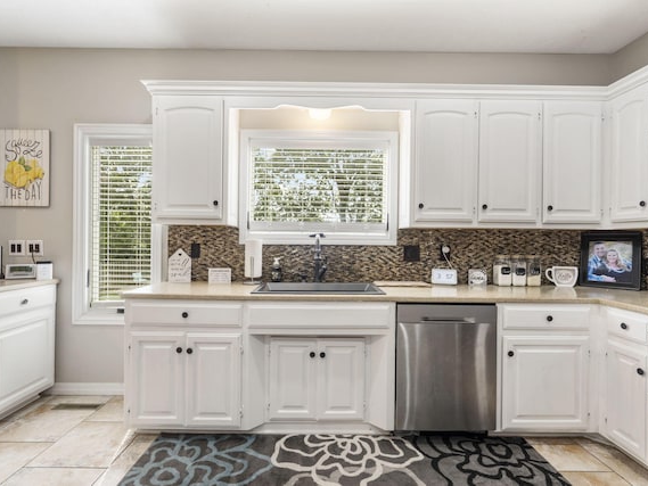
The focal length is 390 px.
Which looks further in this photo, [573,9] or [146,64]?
[146,64]

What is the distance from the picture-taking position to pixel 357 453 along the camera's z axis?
2.20 meters

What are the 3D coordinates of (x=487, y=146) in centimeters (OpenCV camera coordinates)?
(110, -65, 265)

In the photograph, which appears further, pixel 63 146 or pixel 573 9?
pixel 63 146

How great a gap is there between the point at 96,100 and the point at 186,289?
172cm

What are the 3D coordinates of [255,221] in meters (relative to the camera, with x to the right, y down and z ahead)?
(-0.53, -0.17, 3.02)

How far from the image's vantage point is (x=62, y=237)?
297 cm

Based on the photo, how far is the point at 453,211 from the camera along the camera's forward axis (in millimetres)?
2658

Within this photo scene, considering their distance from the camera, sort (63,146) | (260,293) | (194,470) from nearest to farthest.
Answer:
(194,470), (260,293), (63,146)

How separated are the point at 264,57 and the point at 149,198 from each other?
1.40 m

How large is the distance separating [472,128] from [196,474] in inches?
104

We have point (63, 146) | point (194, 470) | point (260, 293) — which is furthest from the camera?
point (63, 146)

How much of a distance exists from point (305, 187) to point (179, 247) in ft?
3.48

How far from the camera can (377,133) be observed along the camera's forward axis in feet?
9.81

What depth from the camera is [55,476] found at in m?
1.96

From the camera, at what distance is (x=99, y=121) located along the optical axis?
2962mm

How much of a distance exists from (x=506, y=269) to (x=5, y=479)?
3183mm

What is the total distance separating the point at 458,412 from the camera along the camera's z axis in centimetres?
233

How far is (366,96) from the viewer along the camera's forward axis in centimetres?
264

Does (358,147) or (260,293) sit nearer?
(260,293)

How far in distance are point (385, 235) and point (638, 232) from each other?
5.49 feet

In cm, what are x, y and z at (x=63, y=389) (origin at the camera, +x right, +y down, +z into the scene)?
(-199, 112, 297)

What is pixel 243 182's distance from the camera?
2.97 m
